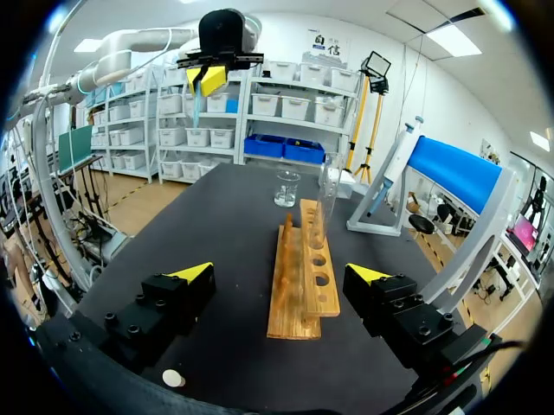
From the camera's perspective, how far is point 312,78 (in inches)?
60.91

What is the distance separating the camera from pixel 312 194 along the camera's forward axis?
598 millimetres

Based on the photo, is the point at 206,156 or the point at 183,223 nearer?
the point at 183,223

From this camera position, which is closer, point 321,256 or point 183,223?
point 321,256

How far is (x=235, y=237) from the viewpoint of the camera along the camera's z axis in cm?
36.2

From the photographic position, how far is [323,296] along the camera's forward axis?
16.5cm

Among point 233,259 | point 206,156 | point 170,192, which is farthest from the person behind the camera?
point 206,156

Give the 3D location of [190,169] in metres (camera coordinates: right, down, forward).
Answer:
(-1.119, -0.401, 2.040)

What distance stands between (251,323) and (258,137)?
7.174ft

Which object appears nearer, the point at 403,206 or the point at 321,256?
the point at 321,256

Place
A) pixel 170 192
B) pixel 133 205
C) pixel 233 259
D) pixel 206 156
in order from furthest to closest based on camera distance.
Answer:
pixel 206 156
pixel 170 192
pixel 133 205
pixel 233 259

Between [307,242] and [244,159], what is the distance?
195.8 centimetres

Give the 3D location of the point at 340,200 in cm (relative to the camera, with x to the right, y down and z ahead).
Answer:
(20.0, -0.7, 58.8)

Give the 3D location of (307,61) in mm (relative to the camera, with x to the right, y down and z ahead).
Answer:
(348, -1808, 1822)

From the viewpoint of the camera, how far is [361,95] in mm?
1502

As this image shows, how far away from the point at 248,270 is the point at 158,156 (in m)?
2.460

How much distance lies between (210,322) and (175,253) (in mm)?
156

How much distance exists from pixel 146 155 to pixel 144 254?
98.59 inches

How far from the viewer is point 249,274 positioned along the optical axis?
0.281m

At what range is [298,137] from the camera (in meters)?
2.304

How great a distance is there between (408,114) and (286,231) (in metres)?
2.783

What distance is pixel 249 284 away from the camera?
0.262 meters

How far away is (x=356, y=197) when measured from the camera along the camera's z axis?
62.7 centimetres
